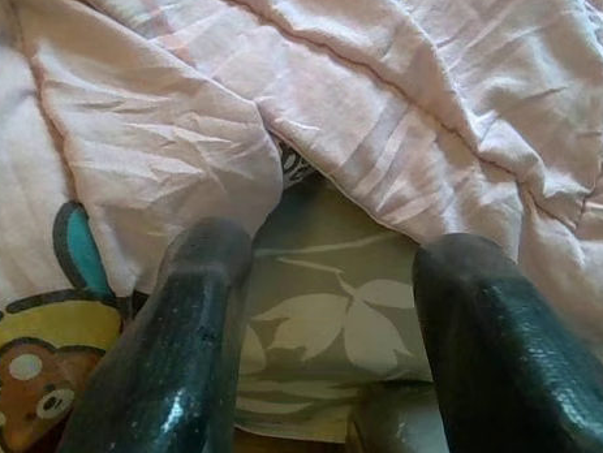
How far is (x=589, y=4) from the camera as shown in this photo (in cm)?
25.7

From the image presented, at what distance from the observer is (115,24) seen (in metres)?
0.195

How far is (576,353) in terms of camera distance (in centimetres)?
6.1

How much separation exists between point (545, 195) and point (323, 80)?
4.26 inches

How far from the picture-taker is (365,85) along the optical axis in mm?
224

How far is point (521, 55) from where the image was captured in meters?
0.236

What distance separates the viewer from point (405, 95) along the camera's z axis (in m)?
0.227

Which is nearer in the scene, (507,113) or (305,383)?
(507,113)

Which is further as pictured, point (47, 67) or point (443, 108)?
point (443, 108)

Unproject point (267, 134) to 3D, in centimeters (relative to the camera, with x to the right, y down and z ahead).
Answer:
(-1.4, -3.6, 20.6)

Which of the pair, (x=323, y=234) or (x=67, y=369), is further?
(x=323, y=234)

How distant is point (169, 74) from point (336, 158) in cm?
7.3

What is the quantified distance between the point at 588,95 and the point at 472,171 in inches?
2.50

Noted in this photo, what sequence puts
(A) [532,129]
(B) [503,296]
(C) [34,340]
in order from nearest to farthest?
(B) [503,296] → (C) [34,340] → (A) [532,129]

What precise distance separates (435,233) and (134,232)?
12.2 centimetres

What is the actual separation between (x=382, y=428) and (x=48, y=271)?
16.4cm

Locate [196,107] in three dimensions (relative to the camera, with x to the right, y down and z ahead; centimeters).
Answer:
(-4.0, -4.4, 19.3)

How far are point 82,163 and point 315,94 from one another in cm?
9.6

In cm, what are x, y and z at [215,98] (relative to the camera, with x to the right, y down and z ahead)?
(-3.3, -4.8, 19.7)

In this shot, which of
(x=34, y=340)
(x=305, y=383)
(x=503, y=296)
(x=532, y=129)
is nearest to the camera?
(x=503, y=296)

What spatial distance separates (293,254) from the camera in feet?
0.811

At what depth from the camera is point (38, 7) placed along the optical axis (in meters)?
0.194

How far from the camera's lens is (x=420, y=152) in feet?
0.738
